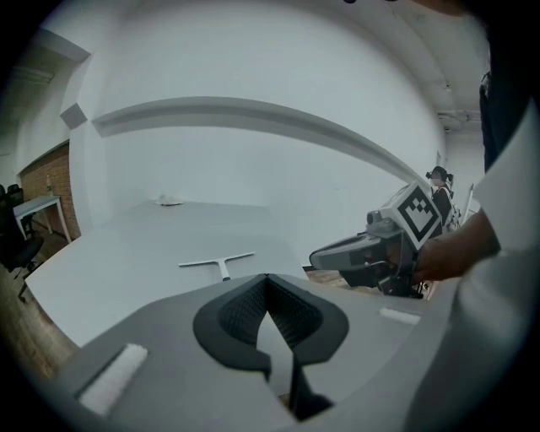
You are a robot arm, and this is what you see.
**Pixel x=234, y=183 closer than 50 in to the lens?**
yes

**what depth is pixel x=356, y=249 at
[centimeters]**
Approximately 14.1 cm.

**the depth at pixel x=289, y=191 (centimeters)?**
104.0 cm, roughly.

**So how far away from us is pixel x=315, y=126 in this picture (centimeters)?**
Maybe 87.8 cm.

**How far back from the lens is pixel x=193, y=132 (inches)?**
Roughly 29.5 in from the viewpoint.

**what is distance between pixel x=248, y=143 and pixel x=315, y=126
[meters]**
Estimated: 0.563 m.

